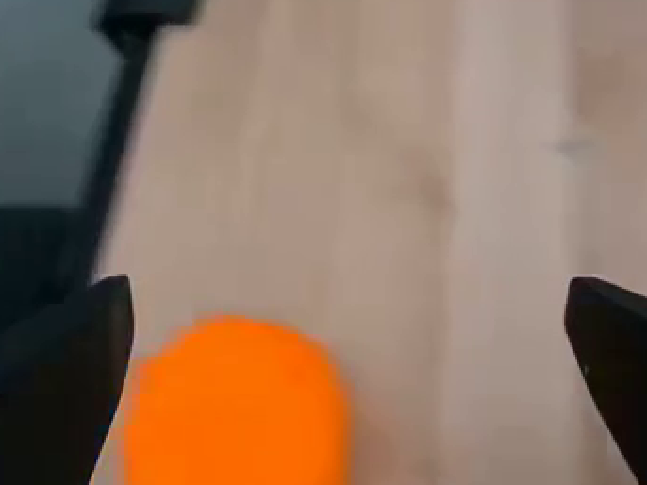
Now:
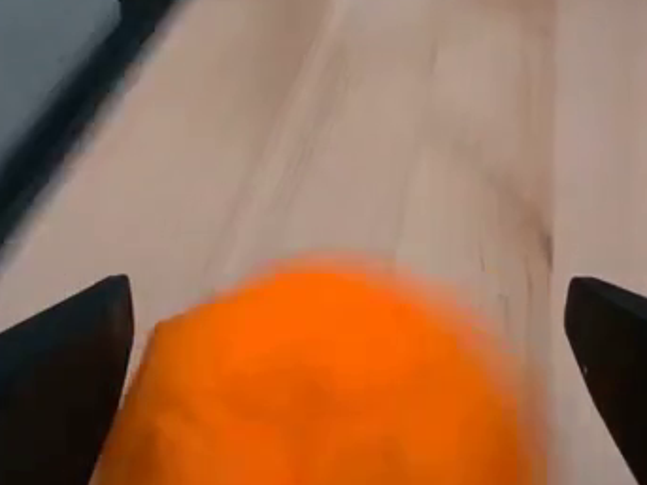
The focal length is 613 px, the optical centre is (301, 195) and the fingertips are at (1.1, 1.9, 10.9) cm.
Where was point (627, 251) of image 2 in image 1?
[513, 191]
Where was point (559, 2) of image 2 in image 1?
out of view
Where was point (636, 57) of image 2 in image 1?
out of view
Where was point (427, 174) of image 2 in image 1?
[352, 161]
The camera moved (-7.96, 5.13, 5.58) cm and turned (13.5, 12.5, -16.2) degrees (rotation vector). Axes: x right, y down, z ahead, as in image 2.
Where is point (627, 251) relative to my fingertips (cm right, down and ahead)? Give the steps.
Same point in image 1: (513, 191)
Lens distortion: small
With the camera's turn undone = (513, 191) rotated by (-13.5, -12.5, 16.2) degrees = (350, 374)
Shift in x = 350 − 627 = -277 px
Pixels from centre = 350 − 301 = 49 px
Depth = (focal length × move right − pixels from centre × move ahead) ÷ shift = (613 × (-7.96) − 49 × 5.58) ÷ (-277) = (-4879.48 − 273.42) ÷ (-277) = -5152.9 ÷ (-277) = 18.6 cm
Right of the camera = (x − centre x) × depth ÷ focal length = (627 − 301) × 18.6 ÷ 613 = 9.9 cm
Down from the camera = (y − centre y) × depth ÷ focal length = (251 − 195) × 18.6 ÷ 613 = 1.7 cm
From the fingertips = (right, down, depth) − fingertips = (9.9, 1.7, 18.6) − (1.1, 1.9, 10.9) = (8.8, -0.2, 7.7) cm
If I closed now, would that point be between the fingertips? no
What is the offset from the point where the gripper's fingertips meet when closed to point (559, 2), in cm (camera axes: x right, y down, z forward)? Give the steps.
Same point in image 1: out of view, so can't triangulate
Depth by eye ≈ 26.7 cm
Right of the camera ≈ 11.4 cm
Down from the camera ≈ -8.5 cm
From the fingertips = (right, down, depth) − fingertips = (11.4, -8.5, 26.7) − (1.1, 1.9, 10.9) = (10.3, -10.4, 15.8) cm
If I closed now, would that point be between the fingertips? no
